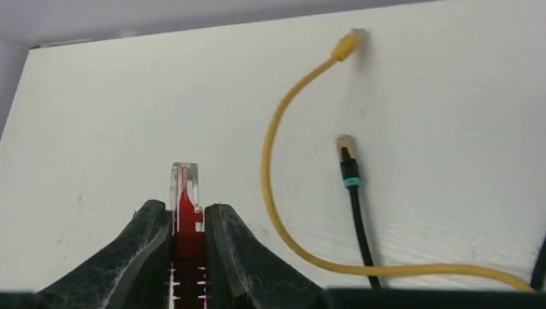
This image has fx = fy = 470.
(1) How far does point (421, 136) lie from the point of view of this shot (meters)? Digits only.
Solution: 0.351
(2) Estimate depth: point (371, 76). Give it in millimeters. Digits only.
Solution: 389
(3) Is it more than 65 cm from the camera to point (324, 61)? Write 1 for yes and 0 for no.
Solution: 0
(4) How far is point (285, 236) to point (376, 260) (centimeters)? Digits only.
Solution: 7.5
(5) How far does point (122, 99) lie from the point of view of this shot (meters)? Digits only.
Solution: 0.578
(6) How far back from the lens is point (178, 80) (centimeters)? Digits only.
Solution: 52.5
